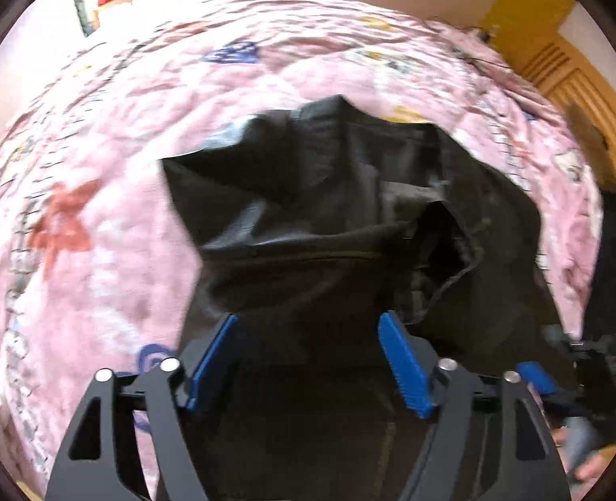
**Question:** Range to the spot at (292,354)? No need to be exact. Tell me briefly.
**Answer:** I'd estimate 191 mm.

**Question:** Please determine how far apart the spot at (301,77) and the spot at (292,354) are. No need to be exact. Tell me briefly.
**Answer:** It's about 453 mm.

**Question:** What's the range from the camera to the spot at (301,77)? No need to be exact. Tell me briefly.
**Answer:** It's 382 mm away.

